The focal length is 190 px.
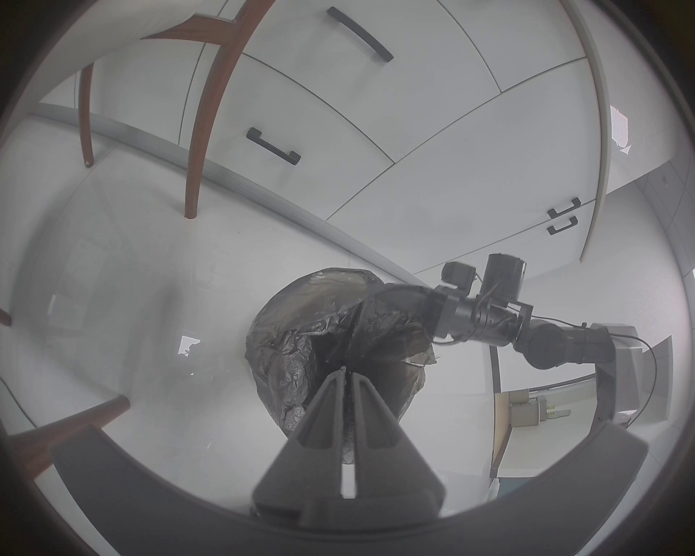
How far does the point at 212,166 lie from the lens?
33.9 cm

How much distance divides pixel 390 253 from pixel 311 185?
31.3 centimetres

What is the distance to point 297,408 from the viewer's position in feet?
0.488

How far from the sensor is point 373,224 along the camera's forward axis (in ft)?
1.510

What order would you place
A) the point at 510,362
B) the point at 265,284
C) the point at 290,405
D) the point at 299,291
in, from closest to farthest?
the point at 290,405
the point at 299,291
the point at 265,284
the point at 510,362

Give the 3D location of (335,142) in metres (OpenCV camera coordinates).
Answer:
(-0.019, -0.231, 0.274)

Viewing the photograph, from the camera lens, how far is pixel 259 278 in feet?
1.352

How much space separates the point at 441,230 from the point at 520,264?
0.286 metres

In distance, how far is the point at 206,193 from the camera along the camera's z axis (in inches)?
14.49

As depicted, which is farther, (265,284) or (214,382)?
(265,284)

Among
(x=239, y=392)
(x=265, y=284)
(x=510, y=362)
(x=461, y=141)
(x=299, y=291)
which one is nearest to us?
(x=299, y=291)

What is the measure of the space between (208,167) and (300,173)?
0.247 meters

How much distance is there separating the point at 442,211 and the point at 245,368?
1.804 ft

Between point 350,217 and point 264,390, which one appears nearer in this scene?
point 264,390

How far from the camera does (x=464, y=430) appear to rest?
2.912ft

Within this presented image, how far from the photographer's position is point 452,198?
357 mm

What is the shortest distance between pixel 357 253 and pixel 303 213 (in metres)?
0.245

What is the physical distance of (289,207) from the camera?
47.3 cm

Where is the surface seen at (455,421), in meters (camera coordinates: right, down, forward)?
(0.632, 0.831, 0.830)

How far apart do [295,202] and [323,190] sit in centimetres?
7.4

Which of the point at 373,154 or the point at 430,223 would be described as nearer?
the point at 373,154

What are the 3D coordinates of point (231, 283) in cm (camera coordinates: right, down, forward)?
(-24.8, 0.9, 36.5)

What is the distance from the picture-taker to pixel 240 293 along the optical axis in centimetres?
37.2
